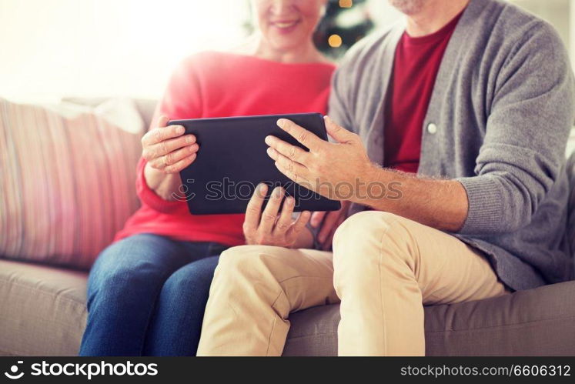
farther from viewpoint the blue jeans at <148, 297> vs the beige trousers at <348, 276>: the blue jeans
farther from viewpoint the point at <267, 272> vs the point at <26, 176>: the point at <26, 176>
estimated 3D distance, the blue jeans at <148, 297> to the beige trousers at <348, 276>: 39 cm
